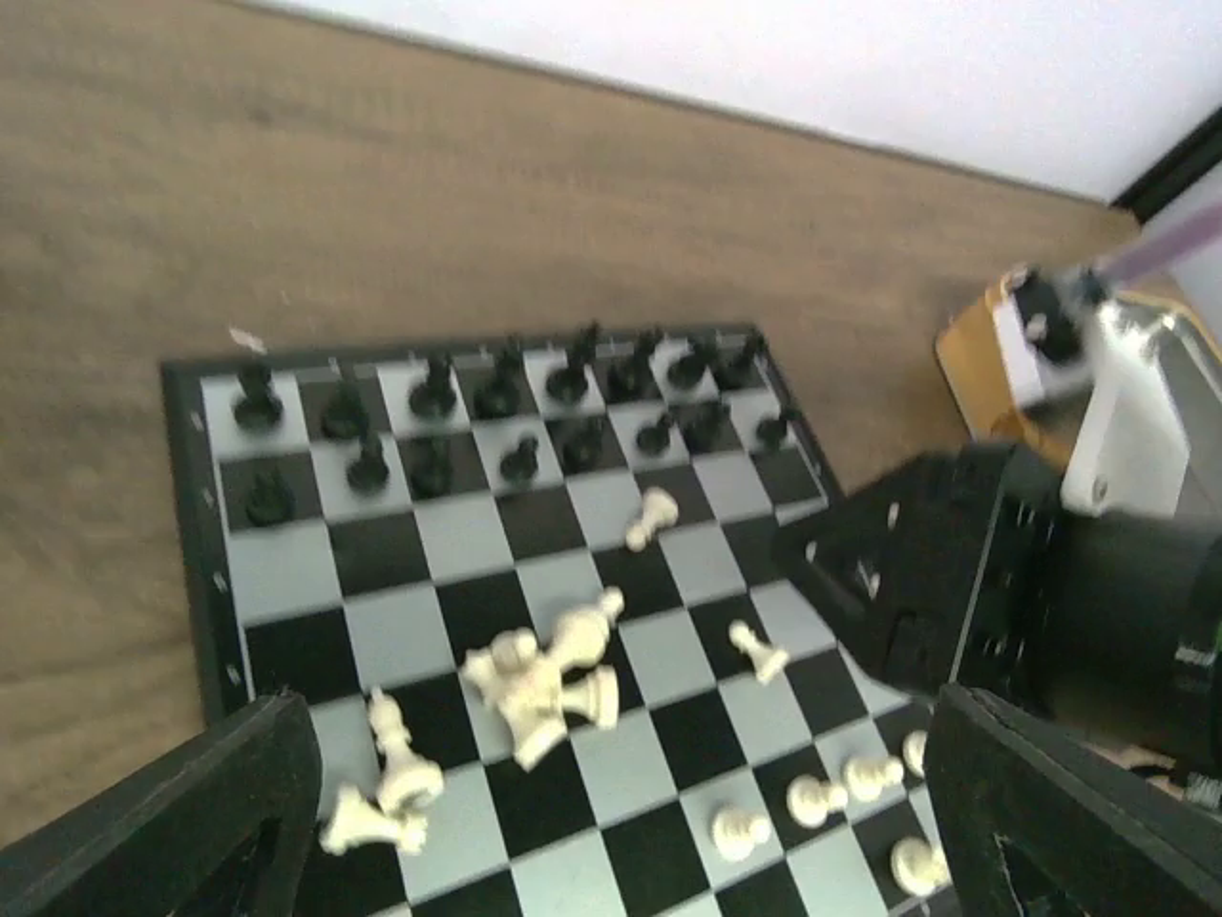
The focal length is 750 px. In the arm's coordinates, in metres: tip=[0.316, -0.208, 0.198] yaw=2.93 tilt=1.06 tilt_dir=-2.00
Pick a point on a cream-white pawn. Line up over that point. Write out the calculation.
Cream-white pawn: at (659, 511)
Going straight down, the gripper lands at: (427, 864)
Gap right in the picture ≈ 0.074 m
Gap up in the picture ≈ 0.130 m
Picture right, in the arm's axes = (cos(yaw), sin(yaw)) = (cos(2.93), sin(2.93)) = (-0.978, 0.210)
Picture up, in the arm's axes = (-sin(yaw), cos(yaw)) = (-0.210, -0.978)
Move = gap right × picture right + gap up × picture up = 0.074 × (-0.978, 0.210) + 0.130 × (-0.210, -0.978) = (-0.100, -0.112) m
Target = tip + move = (0.316, -0.208) + (-0.100, -0.112) = (0.216, -0.320) m
Distance to move = √((-0.100)² + (-0.112)²) = 0.150 m
Lined up before moving (within 0.02 m)? 0.150 ≥ 0.02, so no
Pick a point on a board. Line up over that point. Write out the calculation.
Board: at (358, 597)
Going straight down, the gripper lands at: (427, 864)
Gap right in the picture ≈ -0.035 m
Gap up in the picture ≈ 0.081 m
Picture right, in the arm's axes = (cos(yaw), sin(yaw)) = (cos(2.93), sin(2.93)) = (-0.978, 0.210)
Picture up, in the arm's axes = (-sin(yaw), cos(yaw)) = (-0.210, -0.978)
Move = gap right × picture right + gap up × picture up = -0.035 × (-0.978, 0.210) + 0.081 × (-0.210, -0.978) = (0.017, -0.087) m
Target = tip + move = (0.316, -0.208) + (0.017, -0.087) = (0.333, -0.295) m
Distance to move = √(0.017² + (-0.087)²) = 0.089 m
Lined up before moving (within 0.02 m)? 0.089 ≥ 0.02, so no
